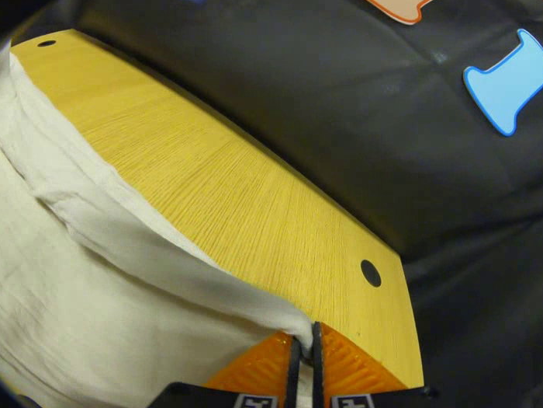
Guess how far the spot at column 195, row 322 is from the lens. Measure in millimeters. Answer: 142 millimeters.
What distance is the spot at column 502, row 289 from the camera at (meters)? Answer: The camera is 0.422 meters from the spot at column 502, row 289.
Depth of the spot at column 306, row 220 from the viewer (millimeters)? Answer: 351 millimeters.
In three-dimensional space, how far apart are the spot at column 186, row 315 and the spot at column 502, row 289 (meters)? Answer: About 0.768 meters.
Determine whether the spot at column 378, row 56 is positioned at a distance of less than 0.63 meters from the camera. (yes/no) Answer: yes
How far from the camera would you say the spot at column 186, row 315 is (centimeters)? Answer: 14.3 centimeters.
